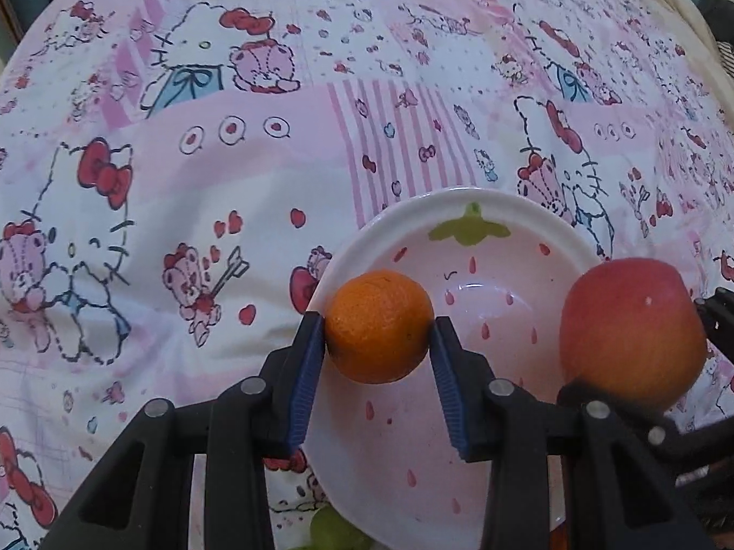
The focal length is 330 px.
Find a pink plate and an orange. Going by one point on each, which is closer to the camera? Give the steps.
Pink plate: at (498, 262), depth ≈ 18.8 cm
Orange: at (381, 313), depth ≈ 10.9 cm
Compare the depths: 10.9 < 18.8
Answer: orange
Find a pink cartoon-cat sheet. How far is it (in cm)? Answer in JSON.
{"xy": [246, 77], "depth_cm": 17.5}
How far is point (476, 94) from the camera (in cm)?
22.6
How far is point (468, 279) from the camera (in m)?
0.183
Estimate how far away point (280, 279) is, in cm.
14.6
